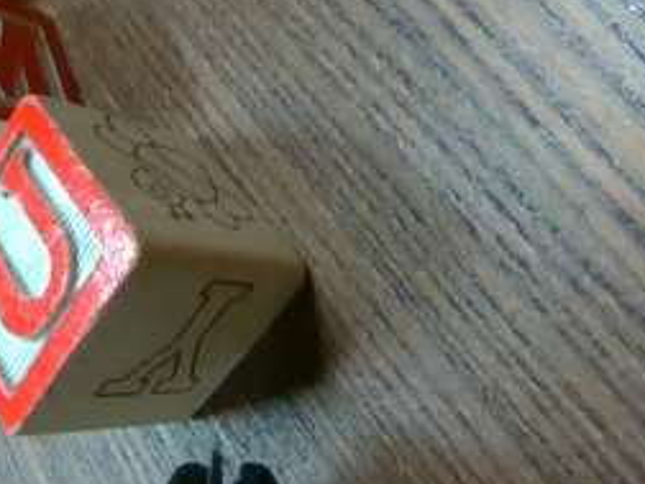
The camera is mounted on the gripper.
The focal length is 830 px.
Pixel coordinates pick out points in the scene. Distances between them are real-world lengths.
How far is point (346, 259) away from point (65, 262)? 35mm
What distance separates point (610, 180) from point (523, 244)? 11mm
Is the separation between point (523, 244) and the camera under 200mm? yep
Give me the range from the camera to point (610, 180). 88mm
Say how far point (426, 372) is from point (318, 377). 15mm
